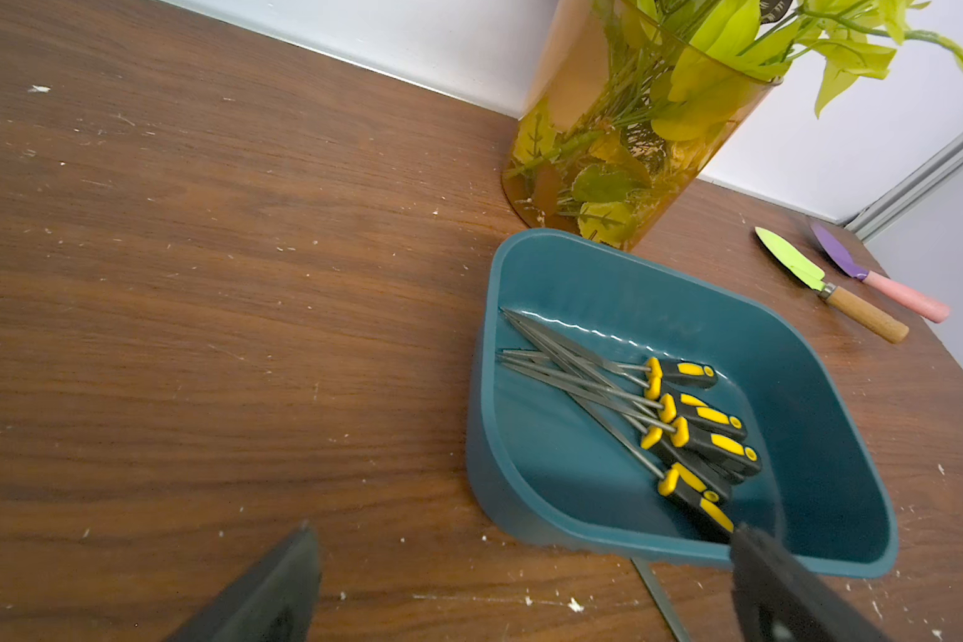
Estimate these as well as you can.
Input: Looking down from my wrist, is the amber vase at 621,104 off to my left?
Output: No.
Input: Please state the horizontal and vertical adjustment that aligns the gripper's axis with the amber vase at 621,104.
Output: 7.1 centimetres right, 6.8 centimetres up.
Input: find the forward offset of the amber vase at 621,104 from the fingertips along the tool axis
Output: 25.3 centimetres.
